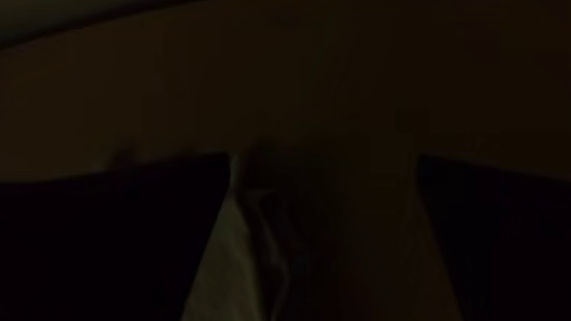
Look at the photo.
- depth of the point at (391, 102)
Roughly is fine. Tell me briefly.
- Maybe 0.30 meters.
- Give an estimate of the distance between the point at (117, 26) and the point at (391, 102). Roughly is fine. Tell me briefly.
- They're about 0.31 meters apart.
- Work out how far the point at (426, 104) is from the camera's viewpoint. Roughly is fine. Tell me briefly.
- I'd estimate 0.29 meters.
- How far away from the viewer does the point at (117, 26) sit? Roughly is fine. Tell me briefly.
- That's 0.37 meters.
